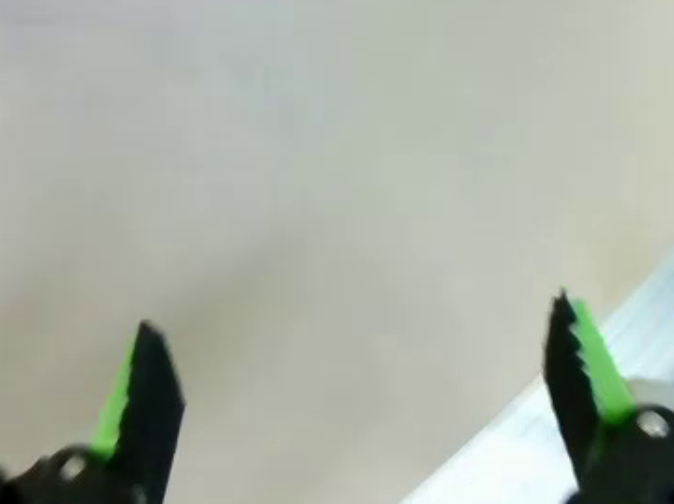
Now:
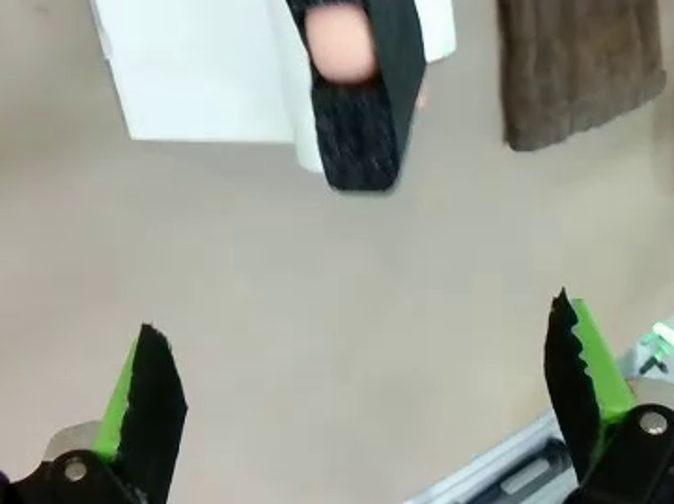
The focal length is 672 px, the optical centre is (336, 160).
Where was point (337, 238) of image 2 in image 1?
[167, 63]
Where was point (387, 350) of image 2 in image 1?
[332, 213]
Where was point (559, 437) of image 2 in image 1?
out of view
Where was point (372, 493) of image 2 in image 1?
[424, 438]
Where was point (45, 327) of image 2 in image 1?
out of view
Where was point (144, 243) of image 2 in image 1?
out of view
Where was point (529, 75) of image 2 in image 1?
out of view
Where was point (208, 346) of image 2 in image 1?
[44, 252]
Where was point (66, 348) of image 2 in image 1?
out of view
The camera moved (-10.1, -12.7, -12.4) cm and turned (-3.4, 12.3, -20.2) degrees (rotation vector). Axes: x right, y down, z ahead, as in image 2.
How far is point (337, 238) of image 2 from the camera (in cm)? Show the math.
Same point in image 1: (167, 63)
Lens distortion: small
With the camera's turn undone = (167, 63) rotated by (3.4, -12.3, 20.2) degrees = (59, -70)
Disparity in y = -70 - 238 = -308 px
Pixels from centre = -70 - 160 = -230 px
Depth = (focal length * move down - pixels from centre * move ahead) / disparity = (672 * (-12.7) - (-230) * (-12.4)) / (-308) = (-8534.4 - 2852) / (-308) = -11386.4 / (-308) = 37.0 cm
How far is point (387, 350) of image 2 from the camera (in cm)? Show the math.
Same point in image 1: (332, 213)
Lens distortion: small
With the camera's turn undone = (332, 213) rotated by (3.4, -12.3, 20.2) degrees = (177, 144)
Disparity in x = 177 - 387 = -210 px
Pixels from centre = 177 - 336 = -159 px
Depth = (focal length * move right - pixels from centre * move ahead) / disparity = (672 * (-10.1) - (-159) * (-12.4)) / (-210) = (-6787.2 - 1971.6) / (-210) = -8758.8 / (-210) = 41.7 cm
